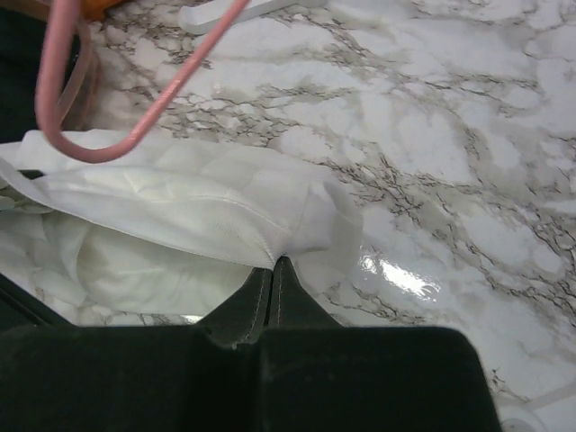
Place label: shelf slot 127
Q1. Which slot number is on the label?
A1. The label gives slot 127.

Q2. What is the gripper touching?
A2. The gripper's tips appear to be pinching the edge of a white fabric item.

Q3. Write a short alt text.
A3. A dark gripper at a piece of white fabric on a marbled surface, with a pink loop-shaped object nearby.

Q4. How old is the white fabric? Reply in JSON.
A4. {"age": null, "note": "can't tell from the photo"}

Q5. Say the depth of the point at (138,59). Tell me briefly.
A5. Estimated at 19.7 inches.

